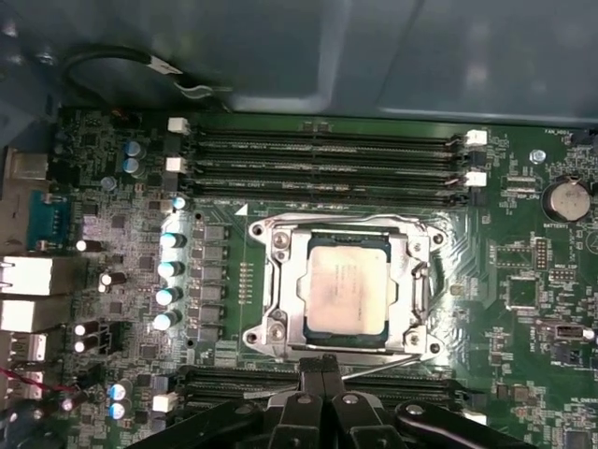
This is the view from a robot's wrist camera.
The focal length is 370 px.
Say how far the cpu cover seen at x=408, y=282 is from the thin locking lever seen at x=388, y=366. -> 0.044m
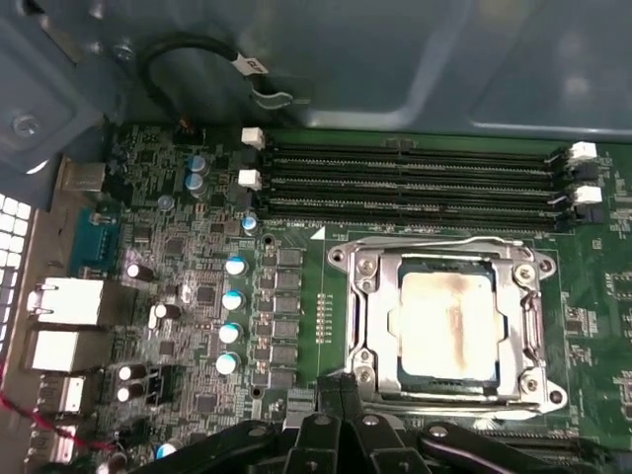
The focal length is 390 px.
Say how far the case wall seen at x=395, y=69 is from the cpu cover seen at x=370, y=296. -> 0.092m
